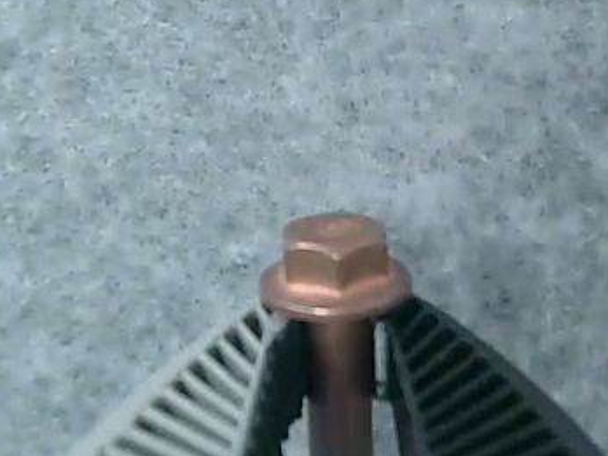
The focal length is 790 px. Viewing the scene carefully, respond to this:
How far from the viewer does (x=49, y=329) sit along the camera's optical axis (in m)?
0.169

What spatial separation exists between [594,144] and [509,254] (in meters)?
0.032

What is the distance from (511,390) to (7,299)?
113mm

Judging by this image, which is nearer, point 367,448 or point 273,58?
point 367,448

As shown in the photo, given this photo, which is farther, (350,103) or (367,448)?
(350,103)

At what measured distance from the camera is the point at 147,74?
0.594 ft

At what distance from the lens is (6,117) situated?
0.178 metres

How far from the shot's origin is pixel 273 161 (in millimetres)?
175

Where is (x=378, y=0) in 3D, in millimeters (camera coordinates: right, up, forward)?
(17, 53, 182)

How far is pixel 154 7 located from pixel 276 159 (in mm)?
46

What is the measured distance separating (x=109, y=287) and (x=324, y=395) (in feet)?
0.226

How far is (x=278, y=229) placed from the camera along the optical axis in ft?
0.559

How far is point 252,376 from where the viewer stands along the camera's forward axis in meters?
0.105

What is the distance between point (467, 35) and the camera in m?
0.175

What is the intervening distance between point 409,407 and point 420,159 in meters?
0.082

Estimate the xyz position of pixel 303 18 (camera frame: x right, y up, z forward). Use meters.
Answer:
(0.000, 0.049, 0.184)

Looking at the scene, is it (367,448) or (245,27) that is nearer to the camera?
(367,448)

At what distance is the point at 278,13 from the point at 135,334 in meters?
0.079

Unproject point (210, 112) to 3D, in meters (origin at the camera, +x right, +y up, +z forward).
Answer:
(-0.021, 0.026, 0.179)

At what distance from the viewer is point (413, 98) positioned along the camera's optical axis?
174 mm

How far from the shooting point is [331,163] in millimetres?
172
